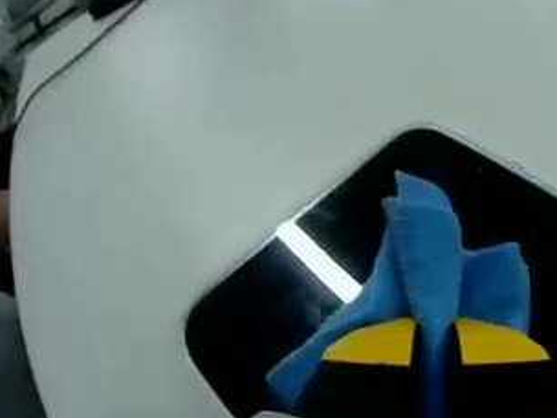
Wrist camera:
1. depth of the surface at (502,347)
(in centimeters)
7.9 centimeters.
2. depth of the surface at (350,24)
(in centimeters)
27.3 centimeters.
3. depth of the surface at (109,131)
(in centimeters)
27.1 centimeters.
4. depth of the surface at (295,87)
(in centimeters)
23.8 centimeters.
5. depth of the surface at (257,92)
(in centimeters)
24.6 centimeters.
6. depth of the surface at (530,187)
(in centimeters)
14.2 centimeters.
